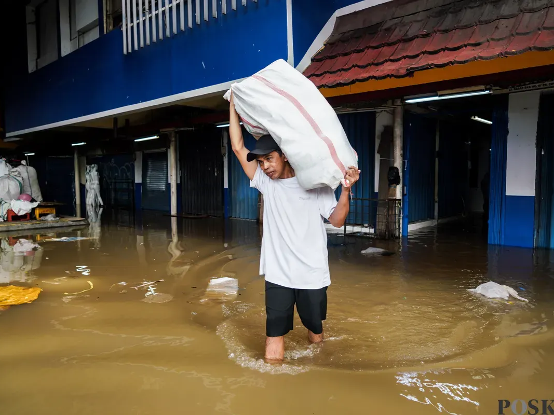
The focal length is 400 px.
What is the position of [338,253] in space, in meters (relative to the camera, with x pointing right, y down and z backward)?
(1.07, 0.80, -6.98)

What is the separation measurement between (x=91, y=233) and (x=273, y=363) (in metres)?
8.42

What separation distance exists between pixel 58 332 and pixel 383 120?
23.6 ft

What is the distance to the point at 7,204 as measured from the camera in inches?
414

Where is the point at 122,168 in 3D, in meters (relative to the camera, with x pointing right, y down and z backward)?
(-6.86, -1.72, -18.24)

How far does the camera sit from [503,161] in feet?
23.5

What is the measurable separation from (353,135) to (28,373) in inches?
309

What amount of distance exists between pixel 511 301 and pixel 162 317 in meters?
3.54

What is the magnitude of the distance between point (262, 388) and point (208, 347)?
0.78 meters

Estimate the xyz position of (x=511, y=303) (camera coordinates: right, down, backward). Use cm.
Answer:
(240, 99, -406)

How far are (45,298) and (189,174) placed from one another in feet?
32.6

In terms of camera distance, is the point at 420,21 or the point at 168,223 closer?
the point at 420,21

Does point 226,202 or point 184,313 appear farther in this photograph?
point 226,202

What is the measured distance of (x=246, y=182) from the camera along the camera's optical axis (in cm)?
1209

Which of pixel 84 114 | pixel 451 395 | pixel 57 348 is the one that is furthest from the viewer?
pixel 84 114

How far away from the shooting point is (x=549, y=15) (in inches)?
153

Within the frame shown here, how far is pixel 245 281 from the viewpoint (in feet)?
17.0

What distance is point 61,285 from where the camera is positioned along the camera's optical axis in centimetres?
508

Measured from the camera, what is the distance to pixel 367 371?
2.68 m

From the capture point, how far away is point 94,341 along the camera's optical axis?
3289 mm

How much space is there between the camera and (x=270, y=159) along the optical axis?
263 centimetres

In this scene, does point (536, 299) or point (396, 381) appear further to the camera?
point (536, 299)

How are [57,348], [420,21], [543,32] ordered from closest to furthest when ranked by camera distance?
[57,348] < [543,32] < [420,21]
